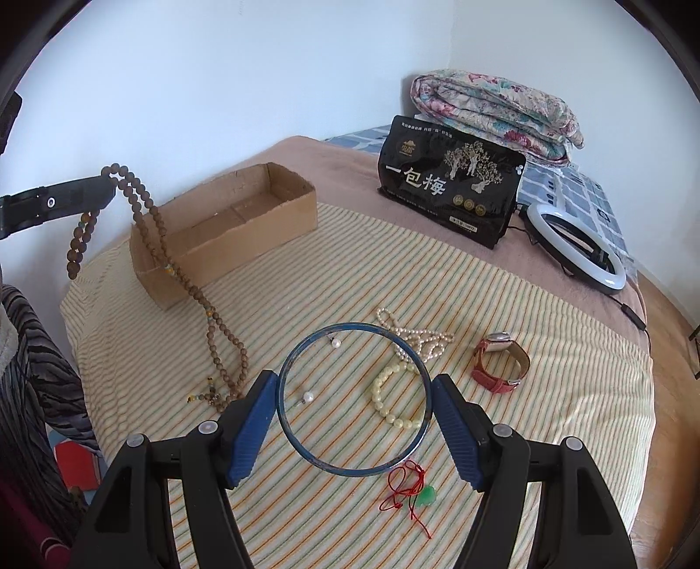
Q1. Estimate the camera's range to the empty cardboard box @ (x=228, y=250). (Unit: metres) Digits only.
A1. 0.292

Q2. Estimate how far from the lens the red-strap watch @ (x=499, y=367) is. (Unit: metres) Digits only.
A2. 0.236

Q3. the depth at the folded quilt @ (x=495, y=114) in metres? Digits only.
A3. 0.757

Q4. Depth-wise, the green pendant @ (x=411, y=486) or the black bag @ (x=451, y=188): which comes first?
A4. green pendant

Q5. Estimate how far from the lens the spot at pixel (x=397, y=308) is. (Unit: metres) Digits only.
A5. 0.284

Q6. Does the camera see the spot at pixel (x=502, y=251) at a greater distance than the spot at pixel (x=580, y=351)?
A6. Yes

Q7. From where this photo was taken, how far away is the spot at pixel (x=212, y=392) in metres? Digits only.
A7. 0.217

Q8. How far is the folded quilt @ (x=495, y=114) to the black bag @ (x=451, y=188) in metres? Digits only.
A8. 0.811

